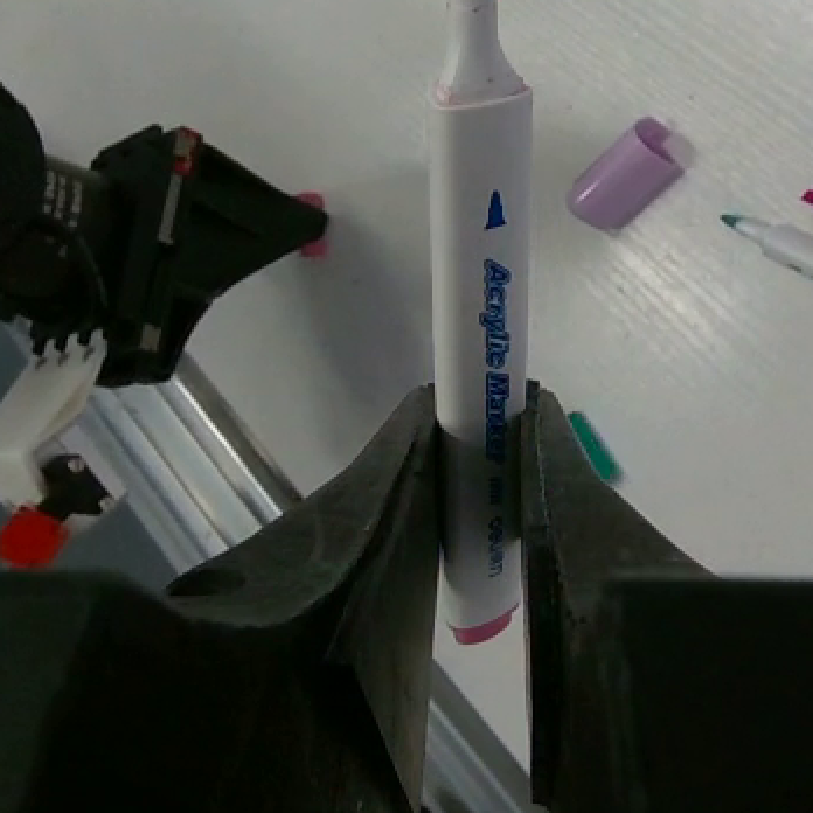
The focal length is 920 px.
Find the true width of the pink cap seen at x=634, y=171. I need it in inches. Don't use digits.
one inch
Give me a length estimate for the pink cap seen at x=634, y=171. I need it in inches. Don't use digits.
two inches
